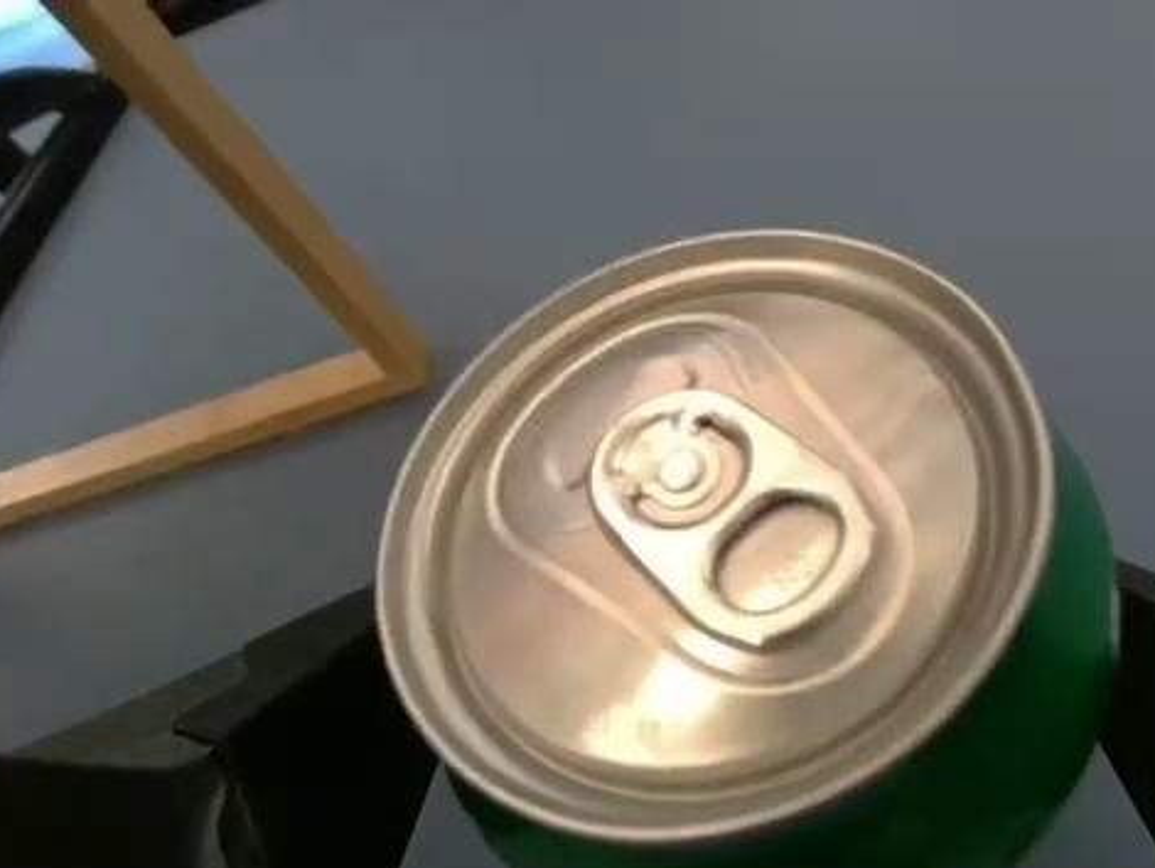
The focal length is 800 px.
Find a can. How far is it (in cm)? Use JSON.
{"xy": [743, 586], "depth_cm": 7.1}
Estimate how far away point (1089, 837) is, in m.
0.14
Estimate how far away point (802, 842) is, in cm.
6.6
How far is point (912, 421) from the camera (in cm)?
7.6
